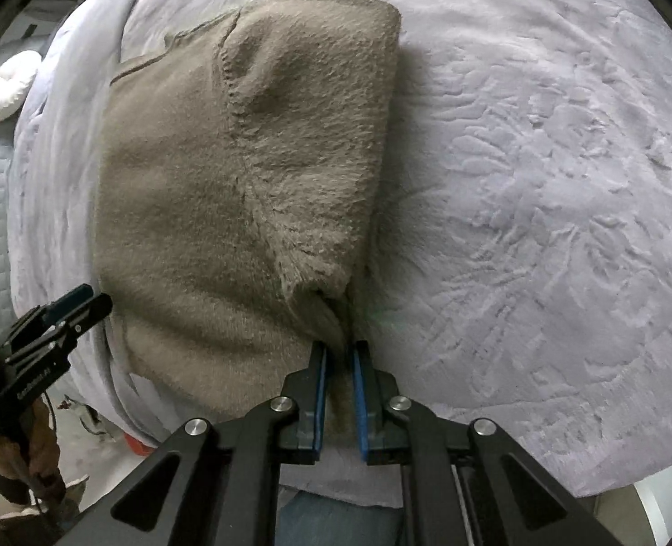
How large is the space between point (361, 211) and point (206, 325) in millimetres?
97

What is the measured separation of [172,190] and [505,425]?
0.213 metres

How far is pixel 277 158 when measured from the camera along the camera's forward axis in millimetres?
108

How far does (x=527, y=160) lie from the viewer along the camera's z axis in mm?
97

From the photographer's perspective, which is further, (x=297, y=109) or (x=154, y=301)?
(x=154, y=301)

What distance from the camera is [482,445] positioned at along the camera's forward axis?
0.057 m

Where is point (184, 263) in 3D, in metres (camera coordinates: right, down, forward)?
(-0.080, -0.005, 0.132)

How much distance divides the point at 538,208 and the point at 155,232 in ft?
0.640

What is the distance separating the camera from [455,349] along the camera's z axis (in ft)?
0.381

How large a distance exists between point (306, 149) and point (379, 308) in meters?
0.077

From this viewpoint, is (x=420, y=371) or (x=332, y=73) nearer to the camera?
(x=332, y=73)

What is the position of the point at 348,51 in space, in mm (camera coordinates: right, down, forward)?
(5, -94, 91)

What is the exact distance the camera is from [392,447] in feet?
0.212

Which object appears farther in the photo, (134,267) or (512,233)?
(134,267)

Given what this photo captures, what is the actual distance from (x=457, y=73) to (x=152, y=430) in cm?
30.6

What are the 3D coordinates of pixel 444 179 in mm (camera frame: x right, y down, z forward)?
(48, -42, 112)

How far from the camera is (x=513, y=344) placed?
0.106m

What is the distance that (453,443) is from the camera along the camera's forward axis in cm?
6.3

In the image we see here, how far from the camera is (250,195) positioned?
11.1cm

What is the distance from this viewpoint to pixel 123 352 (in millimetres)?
148

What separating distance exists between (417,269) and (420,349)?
0.037 meters
